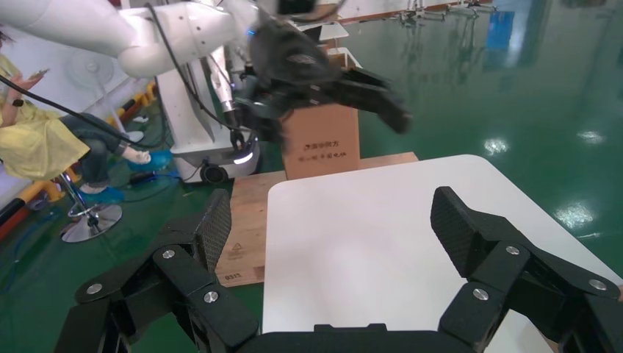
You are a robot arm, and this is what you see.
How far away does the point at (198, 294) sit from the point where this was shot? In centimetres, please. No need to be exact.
8 centimeters

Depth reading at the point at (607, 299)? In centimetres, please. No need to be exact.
8 centimeters

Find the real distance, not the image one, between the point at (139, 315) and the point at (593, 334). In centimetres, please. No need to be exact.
12 centimeters

